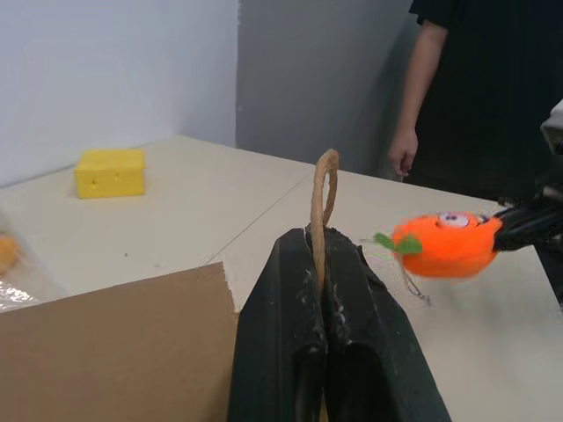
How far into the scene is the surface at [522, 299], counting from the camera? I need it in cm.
Approx. 40.3 cm.
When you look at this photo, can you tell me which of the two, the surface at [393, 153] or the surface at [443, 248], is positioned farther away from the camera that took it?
The surface at [393, 153].
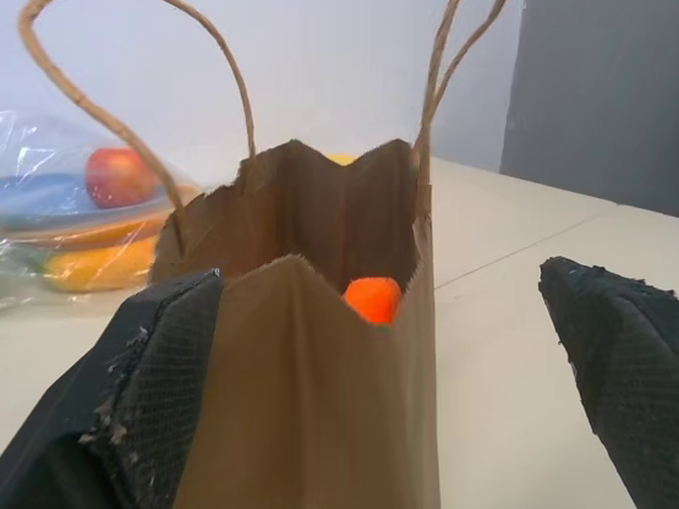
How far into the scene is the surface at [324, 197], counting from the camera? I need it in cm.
Approx. 29.0 cm.
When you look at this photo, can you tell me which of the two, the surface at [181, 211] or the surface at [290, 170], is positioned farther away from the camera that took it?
The surface at [290, 170].
